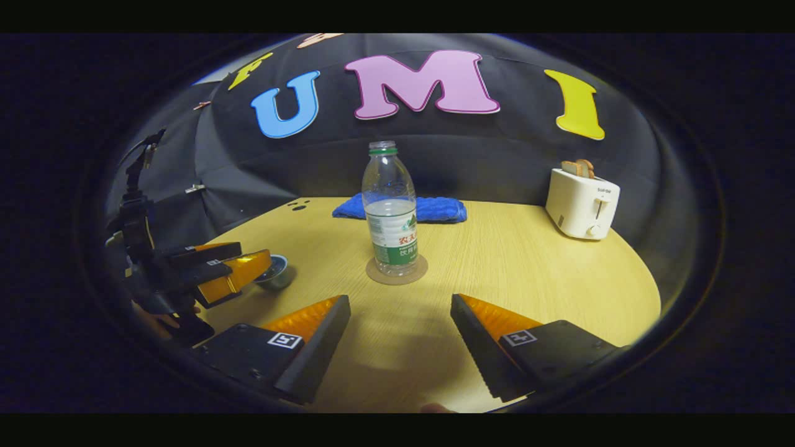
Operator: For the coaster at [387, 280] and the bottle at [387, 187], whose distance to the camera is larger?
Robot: coaster
